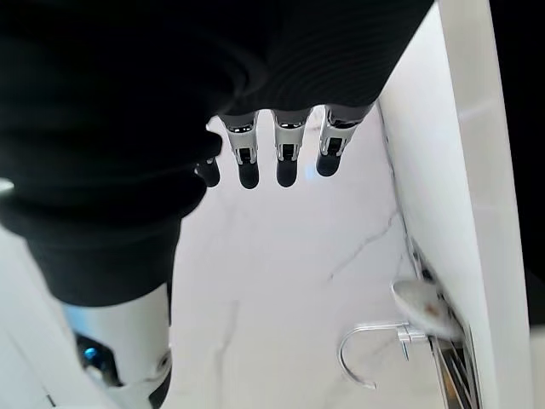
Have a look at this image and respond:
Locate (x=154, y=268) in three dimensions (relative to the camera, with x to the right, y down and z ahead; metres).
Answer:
(-0.026, 0.013, 0.068)

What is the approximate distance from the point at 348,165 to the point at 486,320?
50.0 cm

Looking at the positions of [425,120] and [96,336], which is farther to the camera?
[425,120]

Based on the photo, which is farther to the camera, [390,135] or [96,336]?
[390,135]

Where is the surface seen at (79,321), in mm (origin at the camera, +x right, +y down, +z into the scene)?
(-44, 25, 66)

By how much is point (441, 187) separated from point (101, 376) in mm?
431

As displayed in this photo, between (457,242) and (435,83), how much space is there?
0.668 ft

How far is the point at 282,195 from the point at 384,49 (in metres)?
0.731

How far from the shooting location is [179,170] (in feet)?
0.206

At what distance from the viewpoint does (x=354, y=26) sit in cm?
6.8

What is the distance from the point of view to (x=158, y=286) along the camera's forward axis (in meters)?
0.073

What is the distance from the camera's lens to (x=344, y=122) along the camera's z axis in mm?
142

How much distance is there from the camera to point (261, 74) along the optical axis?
7.5 cm

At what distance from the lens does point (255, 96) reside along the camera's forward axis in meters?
0.093

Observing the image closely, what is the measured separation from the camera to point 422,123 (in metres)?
0.394

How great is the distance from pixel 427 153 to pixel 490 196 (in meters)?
0.142

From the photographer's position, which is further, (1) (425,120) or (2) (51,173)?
(1) (425,120)

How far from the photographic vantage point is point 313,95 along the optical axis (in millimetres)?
96

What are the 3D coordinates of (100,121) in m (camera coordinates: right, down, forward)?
(-0.029, -0.017, 0.049)

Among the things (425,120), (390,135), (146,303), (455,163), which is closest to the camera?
(146,303)

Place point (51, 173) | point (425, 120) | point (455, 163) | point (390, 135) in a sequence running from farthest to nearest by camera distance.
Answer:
point (390, 135), point (425, 120), point (455, 163), point (51, 173)

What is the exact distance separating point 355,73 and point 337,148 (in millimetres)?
87

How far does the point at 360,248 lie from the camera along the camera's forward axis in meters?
0.806
